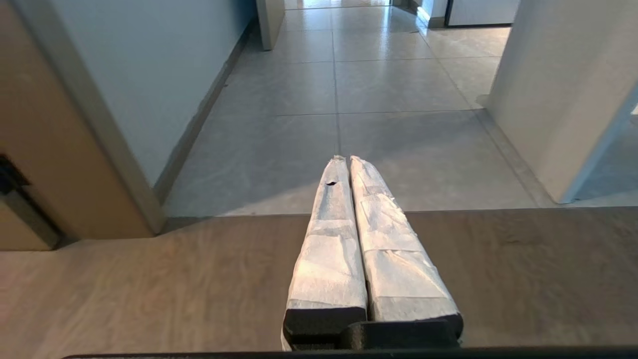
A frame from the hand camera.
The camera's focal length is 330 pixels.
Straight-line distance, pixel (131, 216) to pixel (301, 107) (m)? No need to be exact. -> I get 0.89 metres.
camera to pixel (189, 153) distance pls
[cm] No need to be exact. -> Somewhere near 129 centimetres.
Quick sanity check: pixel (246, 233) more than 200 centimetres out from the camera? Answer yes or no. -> No.
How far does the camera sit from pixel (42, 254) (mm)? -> Roughly 952 millimetres.
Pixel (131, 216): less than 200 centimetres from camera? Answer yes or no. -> Yes.
